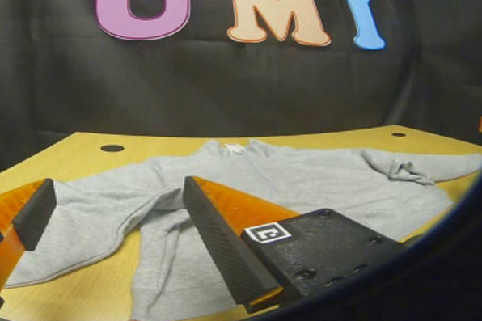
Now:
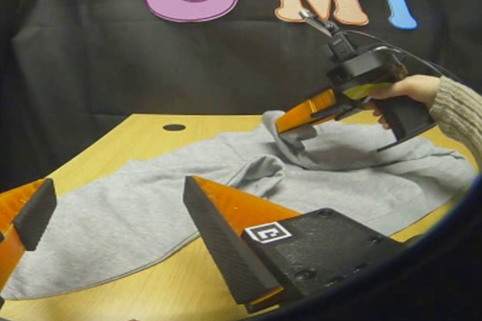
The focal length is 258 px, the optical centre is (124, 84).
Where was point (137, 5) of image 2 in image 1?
[87, 21]
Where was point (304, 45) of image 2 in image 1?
[256, 67]
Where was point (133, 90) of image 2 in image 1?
[77, 108]
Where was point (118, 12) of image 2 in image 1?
[67, 27]
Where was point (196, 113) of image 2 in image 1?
[140, 134]
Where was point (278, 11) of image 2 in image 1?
[231, 31]
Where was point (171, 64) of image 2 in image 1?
[115, 83]
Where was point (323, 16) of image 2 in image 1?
[280, 36]
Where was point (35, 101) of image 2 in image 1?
out of view
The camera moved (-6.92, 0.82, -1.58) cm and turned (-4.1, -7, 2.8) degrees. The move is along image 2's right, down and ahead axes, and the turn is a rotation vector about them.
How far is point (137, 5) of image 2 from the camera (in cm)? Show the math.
Same point in image 1: (87, 21)
Lens distortion: too large to triangulate
Depth by eye ≈ 71.0 cm
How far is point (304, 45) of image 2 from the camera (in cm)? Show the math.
Same point in image 1: (256, 67)
Lens distortion: too large to triangulate
Depth by eye ≈ 60.2 cm
